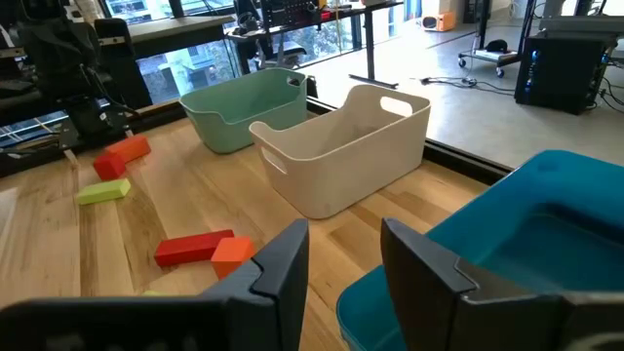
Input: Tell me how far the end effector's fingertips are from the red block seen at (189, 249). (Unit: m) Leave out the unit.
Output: 0.256
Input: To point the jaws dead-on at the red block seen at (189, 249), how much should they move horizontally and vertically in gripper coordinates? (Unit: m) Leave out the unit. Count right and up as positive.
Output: (-0.140, -0.124)
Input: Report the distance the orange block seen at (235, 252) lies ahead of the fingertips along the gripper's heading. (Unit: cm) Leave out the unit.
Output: 14.3
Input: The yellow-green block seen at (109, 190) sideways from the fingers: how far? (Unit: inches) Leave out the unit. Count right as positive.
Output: -11.9
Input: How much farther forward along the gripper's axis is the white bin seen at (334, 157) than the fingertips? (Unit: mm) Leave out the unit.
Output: 199
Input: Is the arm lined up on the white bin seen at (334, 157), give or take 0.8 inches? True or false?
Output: false
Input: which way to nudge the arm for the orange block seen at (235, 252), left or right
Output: left
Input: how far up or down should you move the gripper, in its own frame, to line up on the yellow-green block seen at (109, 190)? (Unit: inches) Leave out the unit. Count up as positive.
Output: -4.6
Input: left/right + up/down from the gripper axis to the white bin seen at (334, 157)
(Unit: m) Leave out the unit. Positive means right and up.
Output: (0.005, -0.035)
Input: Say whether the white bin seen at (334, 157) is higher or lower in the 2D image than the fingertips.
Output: higher
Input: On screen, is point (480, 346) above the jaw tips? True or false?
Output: false
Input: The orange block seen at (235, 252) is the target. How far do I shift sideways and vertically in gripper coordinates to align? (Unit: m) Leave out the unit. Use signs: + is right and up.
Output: (-0.084, -0.106)
